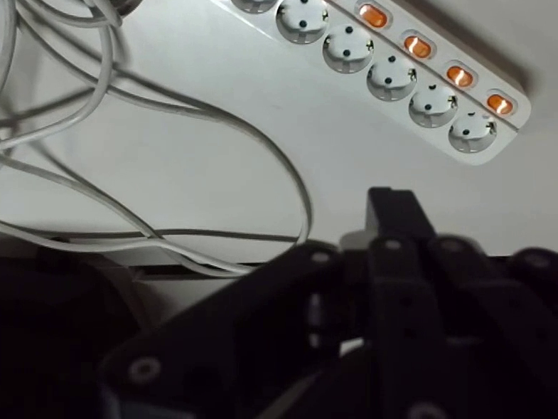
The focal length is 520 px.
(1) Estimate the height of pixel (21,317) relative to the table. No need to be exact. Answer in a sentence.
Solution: It's 0.07 meters up.
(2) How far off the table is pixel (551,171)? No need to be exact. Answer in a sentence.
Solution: Its height is 0.00 meters.
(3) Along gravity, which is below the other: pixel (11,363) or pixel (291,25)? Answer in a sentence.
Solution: It's pixel (291,25).
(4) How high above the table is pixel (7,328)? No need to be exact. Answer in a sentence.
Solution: Its height is 0.08 meters.
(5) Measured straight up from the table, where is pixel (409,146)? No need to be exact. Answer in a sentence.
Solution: It's 0.00 meters up.
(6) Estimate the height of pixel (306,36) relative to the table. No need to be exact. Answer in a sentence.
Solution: It's 0.03 meters up.
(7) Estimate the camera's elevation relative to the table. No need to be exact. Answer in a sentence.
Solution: It's 0.42 meters up.
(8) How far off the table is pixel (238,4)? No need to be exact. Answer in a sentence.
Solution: It's 0.03 meters up.
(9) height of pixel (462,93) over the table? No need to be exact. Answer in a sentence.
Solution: It's 0.04 meters up.
